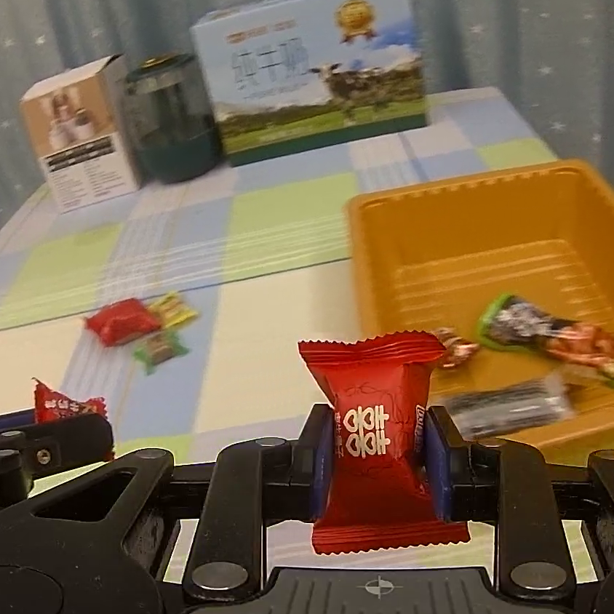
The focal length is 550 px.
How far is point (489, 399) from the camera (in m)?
0.321
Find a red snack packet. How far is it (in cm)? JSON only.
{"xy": [373, 381], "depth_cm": 13.6}
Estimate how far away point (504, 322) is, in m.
0.376
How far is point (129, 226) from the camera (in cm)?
62.5
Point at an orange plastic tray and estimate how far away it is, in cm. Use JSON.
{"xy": [547, 233], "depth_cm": 47.0}
